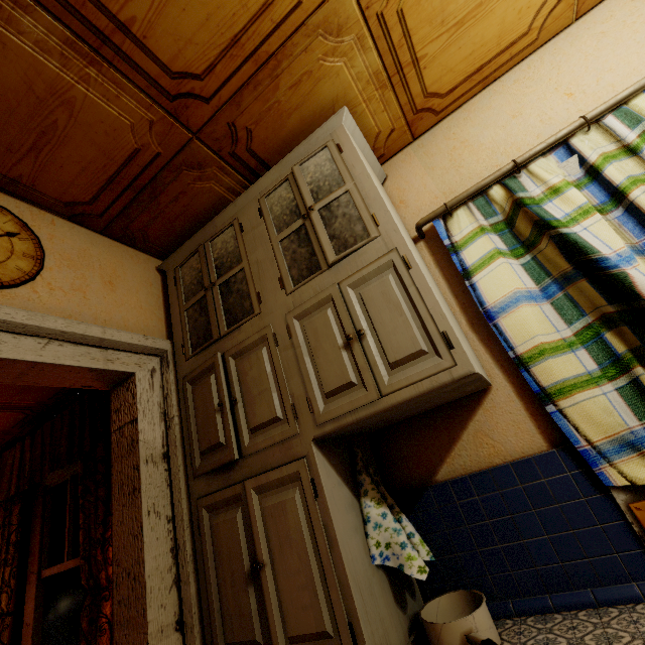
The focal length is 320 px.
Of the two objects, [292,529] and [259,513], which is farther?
[259,513]

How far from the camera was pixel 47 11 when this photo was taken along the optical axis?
102 cm

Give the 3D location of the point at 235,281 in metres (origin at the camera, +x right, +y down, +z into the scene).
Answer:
(-0.44, -0.20, 1.61)

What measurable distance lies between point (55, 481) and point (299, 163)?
363cm

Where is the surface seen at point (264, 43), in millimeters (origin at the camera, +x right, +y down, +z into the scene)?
(-225, -1083, 1254)

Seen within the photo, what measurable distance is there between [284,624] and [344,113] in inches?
78.6

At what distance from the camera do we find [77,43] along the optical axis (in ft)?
3.61

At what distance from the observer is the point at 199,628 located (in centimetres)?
123

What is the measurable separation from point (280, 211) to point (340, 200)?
0.34 metres

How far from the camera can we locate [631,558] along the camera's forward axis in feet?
3.34

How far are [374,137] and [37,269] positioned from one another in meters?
1.74

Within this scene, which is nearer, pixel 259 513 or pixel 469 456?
pixel 259 513

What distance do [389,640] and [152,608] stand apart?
2.77 ft

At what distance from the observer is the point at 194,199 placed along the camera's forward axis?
1.75 meters

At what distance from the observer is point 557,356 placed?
1.21 m

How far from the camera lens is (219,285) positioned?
5.44 feet

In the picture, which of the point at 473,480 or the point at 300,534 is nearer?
the point at 300,534

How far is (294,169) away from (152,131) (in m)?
0.63

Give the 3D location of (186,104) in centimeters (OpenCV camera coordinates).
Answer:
(-57, -92, 135)

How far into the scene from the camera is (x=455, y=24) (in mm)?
1393

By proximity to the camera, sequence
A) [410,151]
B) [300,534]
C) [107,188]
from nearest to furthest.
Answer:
[300,534] < [107,188] < [410,151]

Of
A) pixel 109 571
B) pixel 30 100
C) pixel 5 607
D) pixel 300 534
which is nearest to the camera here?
pixel 300 534

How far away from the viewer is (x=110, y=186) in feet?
5.12
